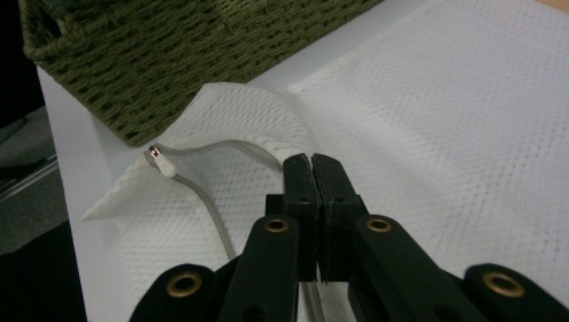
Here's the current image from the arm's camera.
Of the spot at pixel (x=396, y=250) and the spot at pixel (x=57, y=168), nearest the camera position is the spot at pixel (x=396, y=250).
Judging by eye, the spot at pixel (x=43, y=165) is 1199 millimetres from the camera.
Checking the spot at pixel (x=109, y=169) against the spot at pixel (x=439, y=158), the one with less depth is the spot at pixel (x=439, y=158).
The distance between the lens and the spot at pixel (x=536, y=54) is 263 millimetres.
Seen from the camera, the spot at pixel (x=509, y=65) lies at a depth of 264 millimetres.
